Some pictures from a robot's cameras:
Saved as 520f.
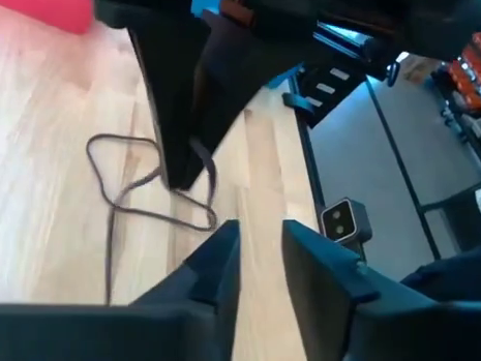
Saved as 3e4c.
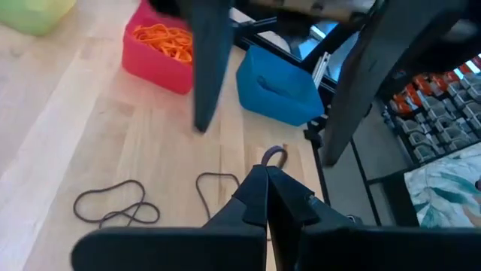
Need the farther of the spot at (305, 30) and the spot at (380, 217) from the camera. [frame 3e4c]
the spot at (380, 217)

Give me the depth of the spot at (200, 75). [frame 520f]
13.0 centimetres

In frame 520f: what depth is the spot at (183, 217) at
31.7 centimetres

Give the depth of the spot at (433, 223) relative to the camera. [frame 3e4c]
181.6 centimetres

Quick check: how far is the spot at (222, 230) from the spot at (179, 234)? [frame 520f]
21.7 centimetres

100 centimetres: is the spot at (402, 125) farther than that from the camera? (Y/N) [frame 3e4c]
Y

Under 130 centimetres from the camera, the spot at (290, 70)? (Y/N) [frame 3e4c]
Y

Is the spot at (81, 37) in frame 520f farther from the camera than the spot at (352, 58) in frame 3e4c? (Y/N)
Y

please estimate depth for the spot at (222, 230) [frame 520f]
9.7 centimetres

